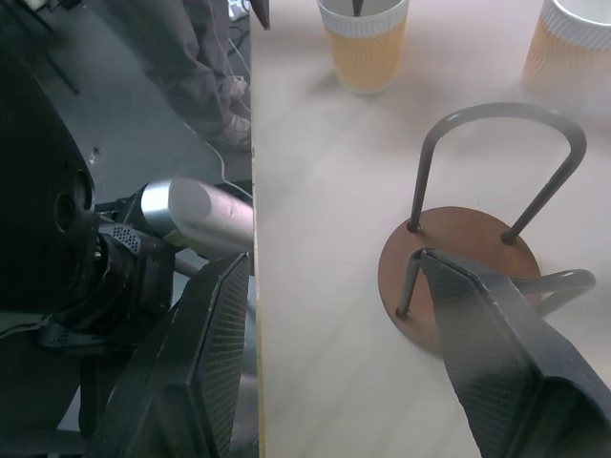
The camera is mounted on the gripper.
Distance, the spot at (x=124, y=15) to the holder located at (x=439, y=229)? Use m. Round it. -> about 0.82 metres
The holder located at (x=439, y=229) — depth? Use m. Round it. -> about 0.27 metres
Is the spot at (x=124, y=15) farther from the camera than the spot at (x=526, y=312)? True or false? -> true
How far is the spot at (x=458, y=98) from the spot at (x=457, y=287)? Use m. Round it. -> about 0.28 metres
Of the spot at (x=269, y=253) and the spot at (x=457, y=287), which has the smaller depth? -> the spot at (x=457, y=287)
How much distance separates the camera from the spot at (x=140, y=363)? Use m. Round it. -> about 0.06 metres
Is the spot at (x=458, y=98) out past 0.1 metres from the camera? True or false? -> true
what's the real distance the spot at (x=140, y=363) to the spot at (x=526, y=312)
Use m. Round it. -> about 0.07 metres
